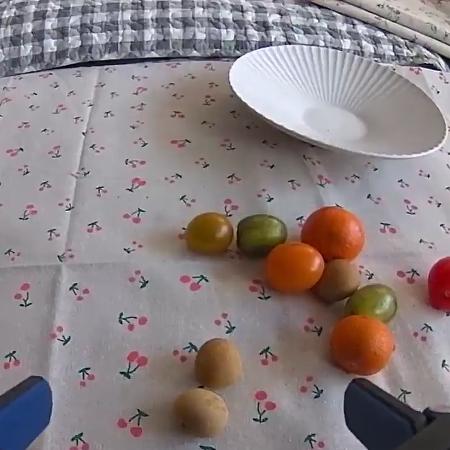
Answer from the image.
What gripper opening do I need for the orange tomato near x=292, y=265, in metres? Approximately 0.037 metres.
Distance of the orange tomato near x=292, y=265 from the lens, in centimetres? Approximately 27.2 centimetres.
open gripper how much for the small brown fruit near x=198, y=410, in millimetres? Approximately 29 millimetres.
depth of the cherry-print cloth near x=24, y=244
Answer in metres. Approximately 0.308 metres.
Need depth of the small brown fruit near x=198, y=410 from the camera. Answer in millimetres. Approximately 218 millimetres.
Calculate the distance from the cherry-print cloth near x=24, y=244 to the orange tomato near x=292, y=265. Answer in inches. Approximately 7.4 inches.
